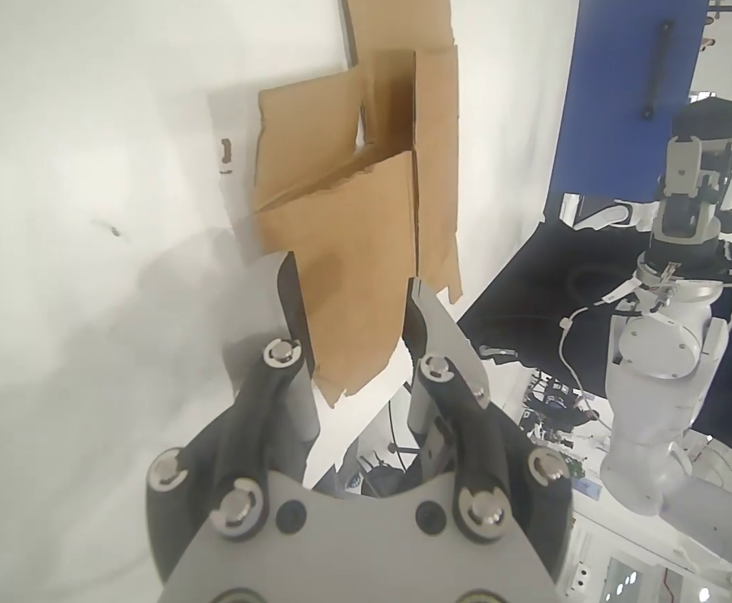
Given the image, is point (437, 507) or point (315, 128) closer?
point (437, 507)

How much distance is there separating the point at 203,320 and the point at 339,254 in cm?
6.3

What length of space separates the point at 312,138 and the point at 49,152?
85 mm

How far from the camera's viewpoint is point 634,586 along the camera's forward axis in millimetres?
4049

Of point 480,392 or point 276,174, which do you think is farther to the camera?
point 276,174

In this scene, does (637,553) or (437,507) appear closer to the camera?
(437,507)

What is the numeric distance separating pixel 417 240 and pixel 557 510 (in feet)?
0.509

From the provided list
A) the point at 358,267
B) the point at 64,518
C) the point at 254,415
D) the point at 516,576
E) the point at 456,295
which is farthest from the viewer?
the point at 456,295

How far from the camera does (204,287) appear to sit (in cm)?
11.9

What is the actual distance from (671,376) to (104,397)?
50.7cm

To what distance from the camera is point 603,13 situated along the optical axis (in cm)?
45.5

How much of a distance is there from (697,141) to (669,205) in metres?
0.065

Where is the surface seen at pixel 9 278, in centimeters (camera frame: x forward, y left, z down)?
(7.7, 9.0, -0.6)

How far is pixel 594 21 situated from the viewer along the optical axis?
46.7 cm

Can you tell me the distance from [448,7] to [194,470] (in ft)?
0.805

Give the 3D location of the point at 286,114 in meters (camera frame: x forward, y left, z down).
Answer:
(0.118, 0.030, -0.070)

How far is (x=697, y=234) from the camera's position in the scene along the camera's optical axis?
27.4 cm

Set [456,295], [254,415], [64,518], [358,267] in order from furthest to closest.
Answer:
[456,295]
[358,267]
[64,518]
[254,415]

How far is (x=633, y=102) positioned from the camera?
48.3cm

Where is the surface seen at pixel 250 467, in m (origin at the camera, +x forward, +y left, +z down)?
(0.067, 0.023, 0.034)

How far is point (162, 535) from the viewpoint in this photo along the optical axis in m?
0.062

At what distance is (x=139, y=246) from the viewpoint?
0.098 metres

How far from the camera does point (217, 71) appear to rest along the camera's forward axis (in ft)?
0.328
